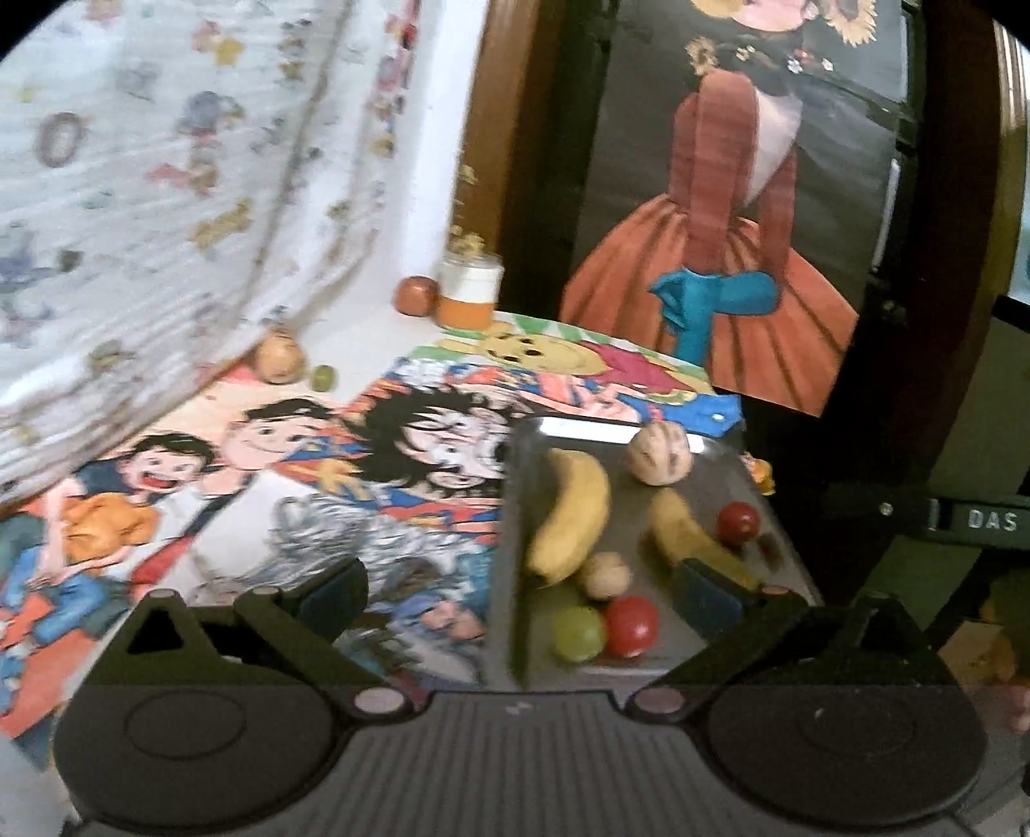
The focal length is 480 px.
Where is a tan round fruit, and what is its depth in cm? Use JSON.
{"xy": [660, 454], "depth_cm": 34.5}
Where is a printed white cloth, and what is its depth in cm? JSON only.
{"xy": [194, 158], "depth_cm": 23.6}
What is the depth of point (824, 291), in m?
0.767
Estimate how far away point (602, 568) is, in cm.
24.7
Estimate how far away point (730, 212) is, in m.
0.752
